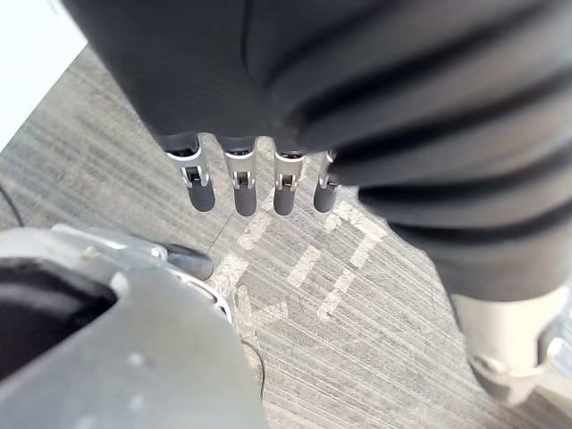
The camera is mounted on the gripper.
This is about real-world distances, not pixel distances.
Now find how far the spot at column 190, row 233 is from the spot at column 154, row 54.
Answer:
My estimate is 59.2 cm.
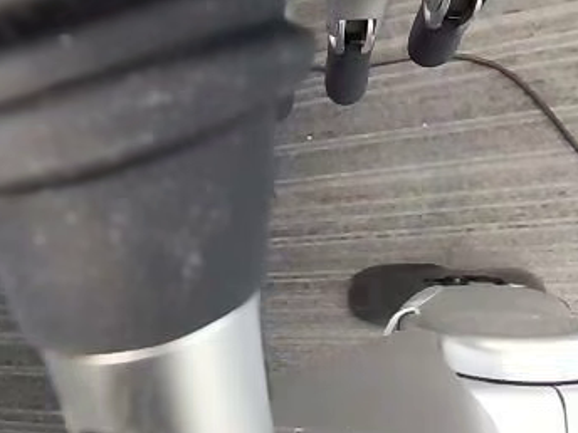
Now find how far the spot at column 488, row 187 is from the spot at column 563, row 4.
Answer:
My estimate is 21.5 cm.
